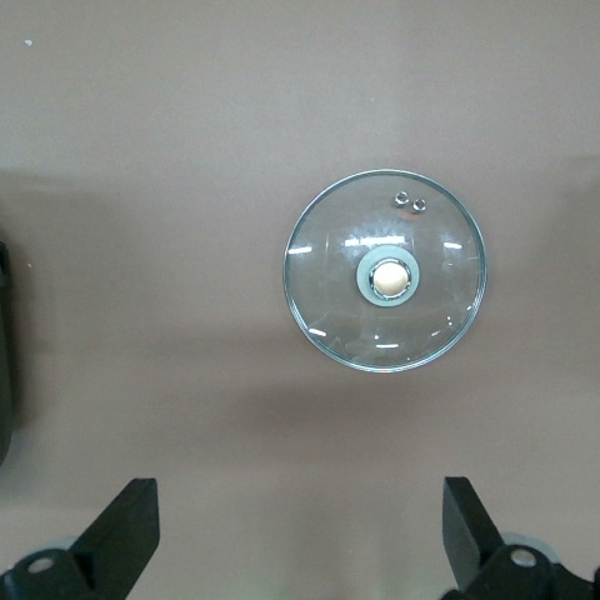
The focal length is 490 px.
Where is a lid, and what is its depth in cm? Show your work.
Location: (385, 268)
Edge pixels: (284, 271), (485, 271)
Apparent span = 485 - 284 = 201 px
Physical span: about 23.7 cm
Distance = focal length * physical span / apparent span = 490 * 23.7 / 201 = 57.8 cm
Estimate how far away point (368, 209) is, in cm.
55.9
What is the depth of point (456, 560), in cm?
13.1
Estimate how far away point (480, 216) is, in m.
0.563
